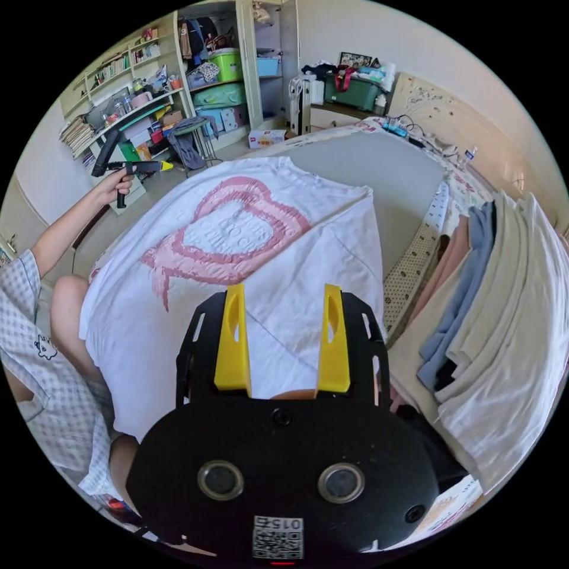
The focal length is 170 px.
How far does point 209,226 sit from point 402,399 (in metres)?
0.883

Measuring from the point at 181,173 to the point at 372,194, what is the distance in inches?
160.26

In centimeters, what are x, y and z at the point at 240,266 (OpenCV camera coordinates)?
(-15.5, -8.1, 55.0)

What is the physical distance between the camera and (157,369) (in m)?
0.415

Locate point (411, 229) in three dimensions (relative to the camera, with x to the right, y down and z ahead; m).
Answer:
(0.571, -0.279, 0.616)

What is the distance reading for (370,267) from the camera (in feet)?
1.760

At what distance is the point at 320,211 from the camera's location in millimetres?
647

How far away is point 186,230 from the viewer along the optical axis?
0.632 meters

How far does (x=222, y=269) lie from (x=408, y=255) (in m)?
0.712

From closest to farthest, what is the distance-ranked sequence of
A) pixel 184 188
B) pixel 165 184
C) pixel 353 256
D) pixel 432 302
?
pixel 432 302 → pixel 353 256 → pixel 184 188 → pixel 165 184

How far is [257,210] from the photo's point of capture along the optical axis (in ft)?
2.166

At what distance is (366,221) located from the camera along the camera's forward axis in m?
0.623

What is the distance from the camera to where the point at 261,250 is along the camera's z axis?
574mm

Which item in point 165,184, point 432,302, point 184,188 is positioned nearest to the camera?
point 432,302

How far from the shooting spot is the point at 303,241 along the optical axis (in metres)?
0.583

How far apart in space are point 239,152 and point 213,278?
3778mm

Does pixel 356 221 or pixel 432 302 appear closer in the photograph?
pixel 432 302

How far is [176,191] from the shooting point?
76.0 centimetres

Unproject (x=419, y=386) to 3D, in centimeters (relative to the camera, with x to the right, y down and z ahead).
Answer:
(33.1, 23.8, 29.5)

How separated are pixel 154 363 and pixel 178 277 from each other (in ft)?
1.034

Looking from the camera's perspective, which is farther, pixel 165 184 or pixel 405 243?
pixel 165 184

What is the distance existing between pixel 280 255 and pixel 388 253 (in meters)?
0.409

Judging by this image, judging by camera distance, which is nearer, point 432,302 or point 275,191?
point 432,302
